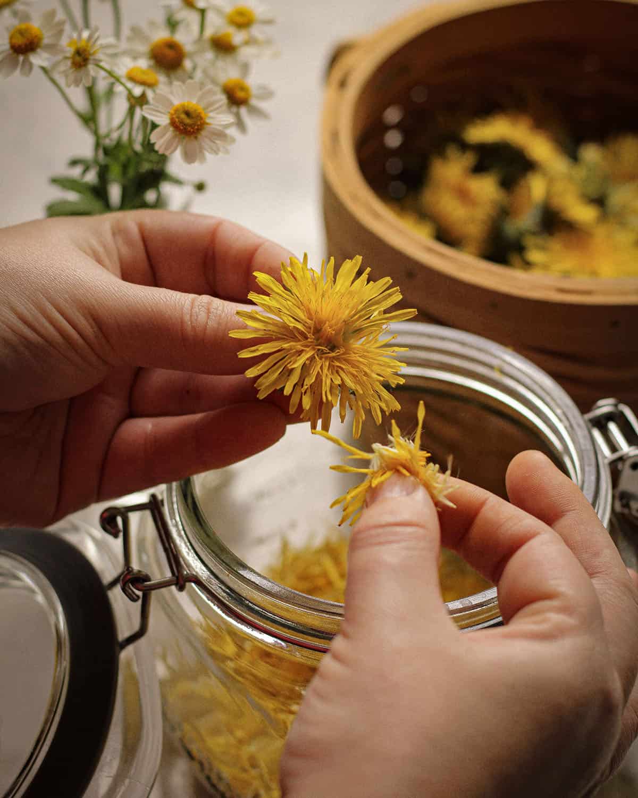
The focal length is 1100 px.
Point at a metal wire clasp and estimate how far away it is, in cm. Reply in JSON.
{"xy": [135, 576], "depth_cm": 29.6}
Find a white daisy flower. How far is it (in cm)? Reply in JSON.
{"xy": [190, 121], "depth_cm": 31.1}
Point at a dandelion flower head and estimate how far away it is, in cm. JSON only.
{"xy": [325, 340], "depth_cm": 26.9}
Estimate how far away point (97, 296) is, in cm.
30.3
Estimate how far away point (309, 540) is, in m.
0.334
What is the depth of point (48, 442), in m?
0.358
